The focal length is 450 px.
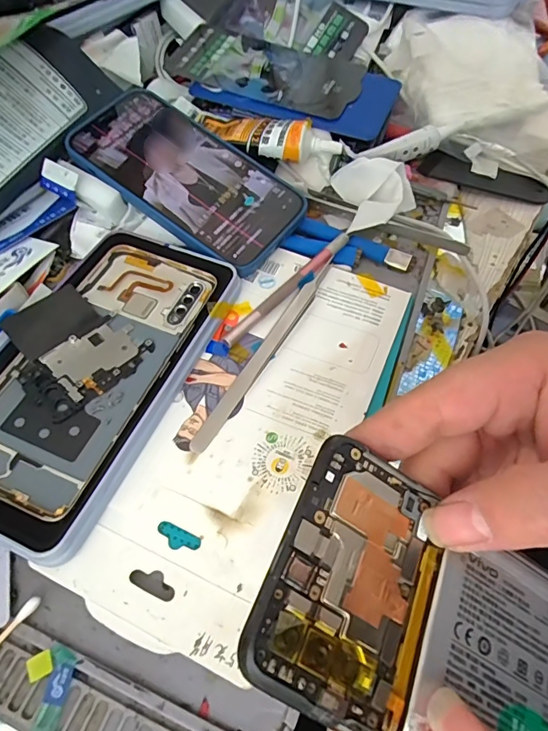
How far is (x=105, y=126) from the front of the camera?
320 mm

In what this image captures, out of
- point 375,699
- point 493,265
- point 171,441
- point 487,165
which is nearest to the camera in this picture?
point 375,699

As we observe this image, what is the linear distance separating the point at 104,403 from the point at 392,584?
168mm

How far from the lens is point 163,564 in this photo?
204 millimetres

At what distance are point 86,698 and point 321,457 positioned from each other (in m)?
0.146

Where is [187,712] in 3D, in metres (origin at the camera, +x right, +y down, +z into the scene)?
(-0.035, 0.140, 0.181)

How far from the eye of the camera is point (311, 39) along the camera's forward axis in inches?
14.91

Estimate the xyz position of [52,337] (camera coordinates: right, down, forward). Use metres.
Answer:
(-0.125, -0.016, 0.253)

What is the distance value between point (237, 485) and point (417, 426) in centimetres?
10.5

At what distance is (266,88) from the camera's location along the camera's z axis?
0.356 meters

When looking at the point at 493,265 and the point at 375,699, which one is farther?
the point at 493,265

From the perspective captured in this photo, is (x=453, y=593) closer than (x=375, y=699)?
No

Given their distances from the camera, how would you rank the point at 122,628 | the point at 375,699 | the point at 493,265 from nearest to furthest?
the point at 375,699 < the point at 122,628 < the point at 493,265

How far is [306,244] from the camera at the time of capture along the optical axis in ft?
1.030

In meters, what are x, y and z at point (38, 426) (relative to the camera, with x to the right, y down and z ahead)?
(-0.121, 0.031, 0.229)

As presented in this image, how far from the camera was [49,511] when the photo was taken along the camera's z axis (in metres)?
0.206

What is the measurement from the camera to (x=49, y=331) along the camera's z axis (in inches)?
10.01

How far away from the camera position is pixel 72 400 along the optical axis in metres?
0.236

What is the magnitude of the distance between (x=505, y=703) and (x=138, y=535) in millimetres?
155

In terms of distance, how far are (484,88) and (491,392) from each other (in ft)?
1.045

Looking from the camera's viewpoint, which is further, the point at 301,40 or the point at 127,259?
the point at 301,40

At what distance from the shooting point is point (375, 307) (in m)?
0.284

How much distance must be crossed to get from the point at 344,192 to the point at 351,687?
30.8 centimetres
